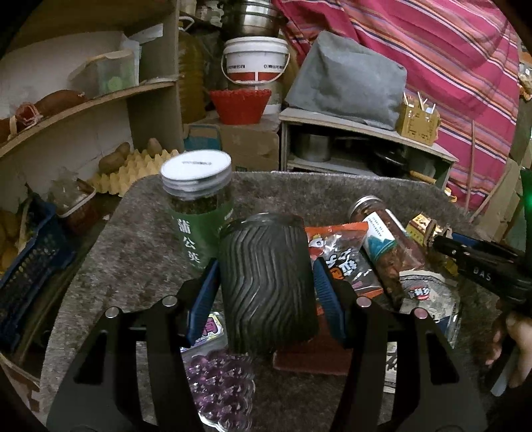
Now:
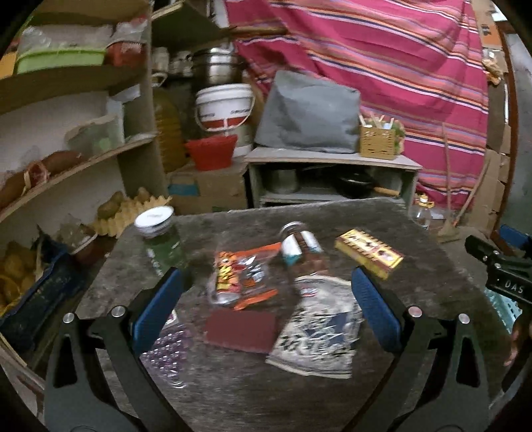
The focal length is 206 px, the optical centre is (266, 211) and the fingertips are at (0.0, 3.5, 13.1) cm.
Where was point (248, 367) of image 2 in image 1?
[338, 395]
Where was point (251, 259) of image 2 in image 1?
[332, 240]
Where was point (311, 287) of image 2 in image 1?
[423, 286]
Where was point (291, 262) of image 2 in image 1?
[380, 248]
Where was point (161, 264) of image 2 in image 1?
[196, 242]
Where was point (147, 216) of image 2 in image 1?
[186, 162]
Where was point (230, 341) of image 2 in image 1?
[314, 364]
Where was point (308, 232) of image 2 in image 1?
[389, 212]
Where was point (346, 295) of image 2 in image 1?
[449, 297]
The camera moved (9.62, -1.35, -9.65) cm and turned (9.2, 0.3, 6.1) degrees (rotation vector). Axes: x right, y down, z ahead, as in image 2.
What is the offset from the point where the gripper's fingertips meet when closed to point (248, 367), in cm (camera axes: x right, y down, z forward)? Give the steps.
In image 1: (338, 395)
Lens distortion: too large to triangulate
Depth by eye ≈ 18.2 cm
Right of the camera ≈ -2.0 cm
Down from the camera ≈ 17.5 cm
From the fingertips = (right, down, depth) − fingertips = (-2.0, 17.5, 18.2) − (0.0, 3.5, 13.1) = (-2.0, 14.0, 5.1) cm
If I closed now, would that point be between the fingertips? no
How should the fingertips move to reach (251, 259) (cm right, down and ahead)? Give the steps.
In image 1: (332, 240)
Lens distortion: small
Corrected for the turn = (332, 240) rotated by (-9.2, -0.3, -6.1) degrees = (338, 267)
Shift in x = 338 − 251 = 87 px
Pixels from centre = 338 − 266 = 72 px
Depth = (focal length × move right − pixels from centre × move ahead) / shift = (206 × 9.62 − 72 × (-9.65)) / 87 = (1981.72 − (-694.8)) / 87 = 2676.52 / 87 = 30.8 cm
Right of the camera = (x − centre x) × depth / focal length = (251 − 266) × 30.8 / 206 = -2.2 cm
Down from the camera = (y − centre y) × depth / focal length = (259 − 211) × 30.8 / 206 = 7.2 cm
From the fingertips = (right, down, depth) − fingertips = (-2.2, 7.2, 30.8) − (0.0, 3.5, 13.1) = (-2.2, 3.7, 17.7) cm
If I closed now, would that point be between the fingertips? no
